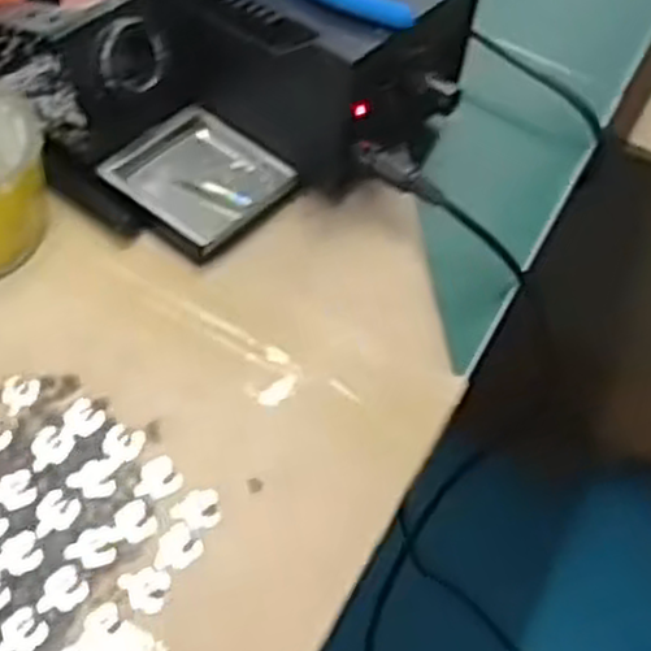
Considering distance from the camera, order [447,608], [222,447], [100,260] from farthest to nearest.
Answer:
[447,608] > [100,260] > [222,447]

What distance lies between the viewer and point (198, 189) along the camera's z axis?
472mm

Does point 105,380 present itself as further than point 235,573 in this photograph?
Yes

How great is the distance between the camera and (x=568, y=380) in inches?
46.59

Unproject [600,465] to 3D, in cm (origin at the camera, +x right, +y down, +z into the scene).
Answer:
(32.8, 16.6, 127.2)

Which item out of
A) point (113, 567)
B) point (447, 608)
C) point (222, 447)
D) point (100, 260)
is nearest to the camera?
point (113, 567)

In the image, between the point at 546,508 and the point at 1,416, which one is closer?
the point at 1,416

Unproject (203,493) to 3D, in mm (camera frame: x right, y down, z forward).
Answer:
(-47, 63, 387)

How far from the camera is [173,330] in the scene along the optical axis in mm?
432

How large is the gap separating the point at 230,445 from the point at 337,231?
13.3cm

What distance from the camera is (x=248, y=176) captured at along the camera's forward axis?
0.49 m

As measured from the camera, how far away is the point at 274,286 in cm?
46.4

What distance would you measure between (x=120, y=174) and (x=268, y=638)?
22.0cm

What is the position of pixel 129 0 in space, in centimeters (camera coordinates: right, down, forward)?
(-9.2, -15.3, 45.8)

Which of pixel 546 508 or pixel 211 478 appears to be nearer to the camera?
pixel 211 478

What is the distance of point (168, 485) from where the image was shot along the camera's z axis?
1.267 ft

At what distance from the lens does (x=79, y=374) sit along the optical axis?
410 mm

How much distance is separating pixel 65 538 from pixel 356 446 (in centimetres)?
12.1

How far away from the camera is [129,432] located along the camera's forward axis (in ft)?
1.29

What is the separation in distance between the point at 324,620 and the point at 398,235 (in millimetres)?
195

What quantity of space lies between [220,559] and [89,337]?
0.367 feet

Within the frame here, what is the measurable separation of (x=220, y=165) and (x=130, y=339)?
110 millimetres

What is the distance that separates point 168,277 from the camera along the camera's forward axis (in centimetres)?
45.0
